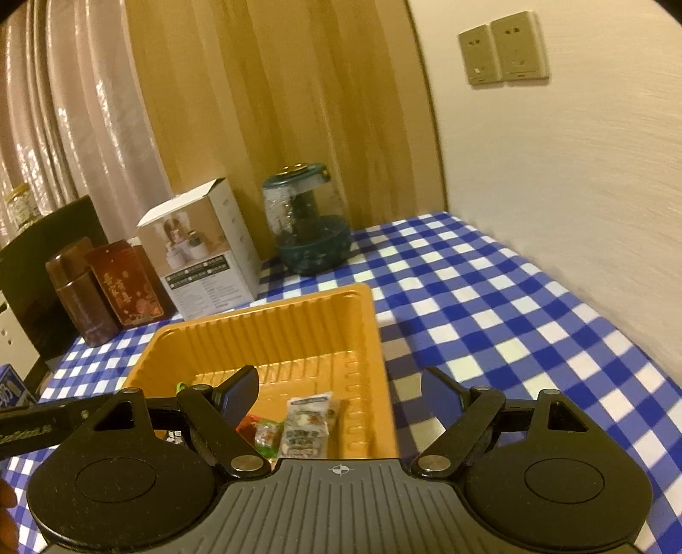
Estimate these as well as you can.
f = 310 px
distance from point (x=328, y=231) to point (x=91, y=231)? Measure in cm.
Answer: 80.6 centimeters
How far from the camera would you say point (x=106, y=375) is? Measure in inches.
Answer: 16.0 inches
